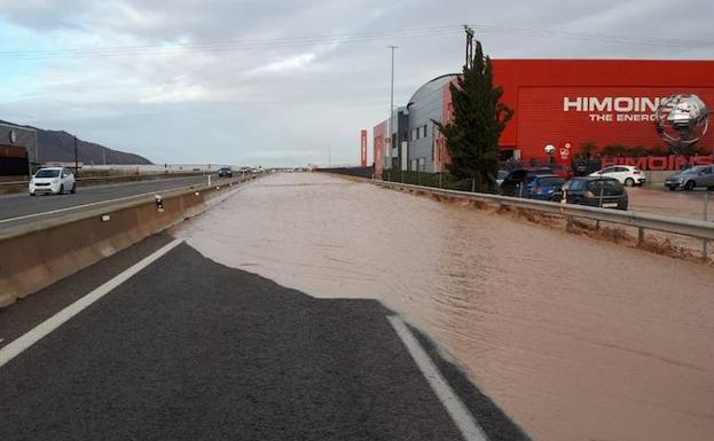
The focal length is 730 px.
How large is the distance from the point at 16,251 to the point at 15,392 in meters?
4.01

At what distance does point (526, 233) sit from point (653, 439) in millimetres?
14802

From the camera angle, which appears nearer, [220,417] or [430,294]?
[220,417]

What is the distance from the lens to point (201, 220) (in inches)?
907

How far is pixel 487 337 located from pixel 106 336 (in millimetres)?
3799

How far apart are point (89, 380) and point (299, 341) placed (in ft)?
6.60

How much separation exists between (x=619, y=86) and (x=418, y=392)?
6260 cm

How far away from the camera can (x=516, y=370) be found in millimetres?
6164

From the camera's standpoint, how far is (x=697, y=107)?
57.2 meters

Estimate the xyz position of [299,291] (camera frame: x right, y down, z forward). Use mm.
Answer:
(-778, 964, 9844)

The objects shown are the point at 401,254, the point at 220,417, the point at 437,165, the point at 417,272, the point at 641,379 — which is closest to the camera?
the point at 220,417

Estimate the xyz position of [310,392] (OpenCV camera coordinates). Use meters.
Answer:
(-0.35, 1.30, 5.47)

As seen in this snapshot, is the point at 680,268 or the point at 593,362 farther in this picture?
the point at 680,268

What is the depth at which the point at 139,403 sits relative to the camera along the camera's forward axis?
17.0 ft

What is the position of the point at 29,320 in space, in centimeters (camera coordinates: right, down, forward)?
(-352, 107, 778)

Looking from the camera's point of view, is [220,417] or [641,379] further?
[641,379]

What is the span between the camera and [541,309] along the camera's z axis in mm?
8773

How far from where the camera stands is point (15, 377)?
576 centimetres

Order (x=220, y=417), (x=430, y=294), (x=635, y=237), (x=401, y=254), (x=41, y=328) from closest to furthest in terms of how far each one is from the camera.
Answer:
1. (x=220, y=417)
2. (x=41, y=328)
3. (x=430, y=294)
4. (x=401, y=254)
5. (x=635, y=237)

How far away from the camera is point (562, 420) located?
493 centimetres

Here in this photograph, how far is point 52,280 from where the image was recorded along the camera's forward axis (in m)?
10.1

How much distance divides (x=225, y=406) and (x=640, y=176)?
5138 cm

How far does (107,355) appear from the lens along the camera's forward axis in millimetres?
6449
